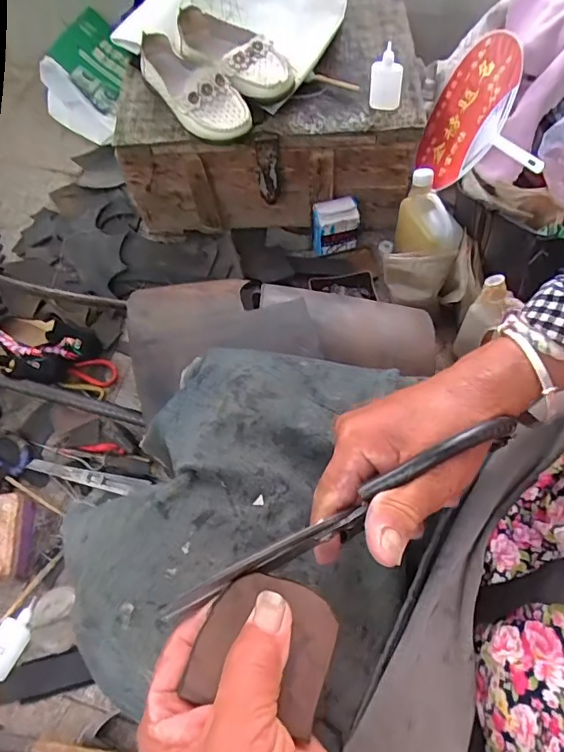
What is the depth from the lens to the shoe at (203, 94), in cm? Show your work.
Edge pixels: (145, 34), (235, 139)
Actual span across the line of sight: about 21.6 cm
Span in pixels = sqrt((235 - 145)^2 + (139 - 34)^2) = 138 px
Focal length: about 490 px
Distance = focal length * actual span / span in pixels = 490 * 21.6 / 138 = 76.7 cm
